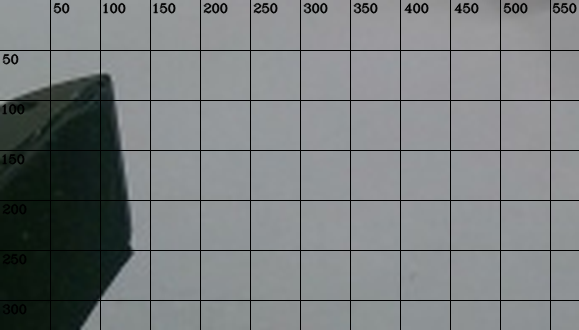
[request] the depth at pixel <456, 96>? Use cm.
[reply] 25.7
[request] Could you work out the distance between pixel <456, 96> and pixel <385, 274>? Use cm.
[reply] 8.7
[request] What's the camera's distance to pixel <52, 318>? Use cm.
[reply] 8.2
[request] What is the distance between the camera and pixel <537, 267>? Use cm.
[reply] 19.7
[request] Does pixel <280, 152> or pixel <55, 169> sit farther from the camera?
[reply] pixel <280, 152>
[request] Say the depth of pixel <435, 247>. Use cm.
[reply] 20.4
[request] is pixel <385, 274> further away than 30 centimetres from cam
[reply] No
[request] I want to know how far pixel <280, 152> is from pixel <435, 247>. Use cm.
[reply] 6.0
